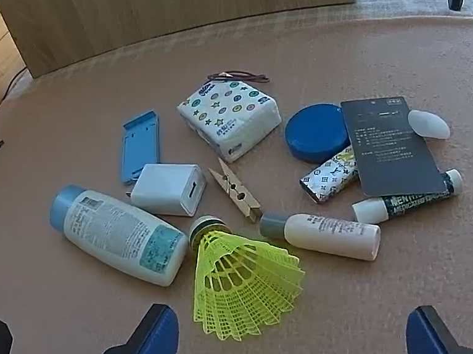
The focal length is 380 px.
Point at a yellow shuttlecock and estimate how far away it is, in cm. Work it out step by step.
Location: (243, 282)
Endpoints: (194, 272), (292, 310)
Apparent span = √((292 − 194)² + (310 − 272)²) = 105 px
Physical span ≈ 6.0 cm
Distance = focal length × physical span ÷ apparent span = 380 × 6.0 ÷ 105 = 21.7 cm
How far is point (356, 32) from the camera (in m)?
0.344
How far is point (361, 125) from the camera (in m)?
0.257
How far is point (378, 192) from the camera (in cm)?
22.1
